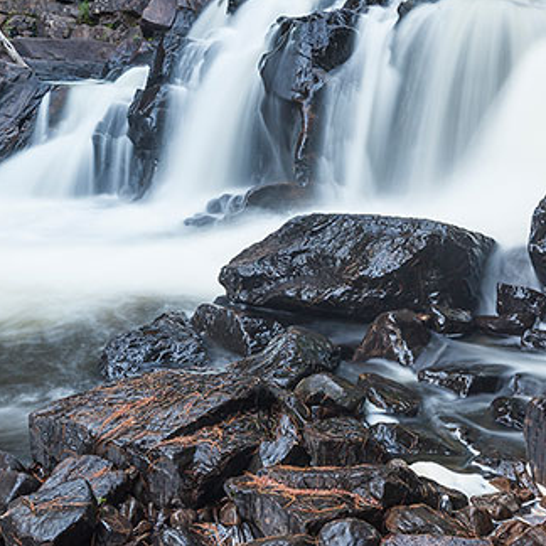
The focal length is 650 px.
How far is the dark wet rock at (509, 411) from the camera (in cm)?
423.4
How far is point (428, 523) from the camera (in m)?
2.816
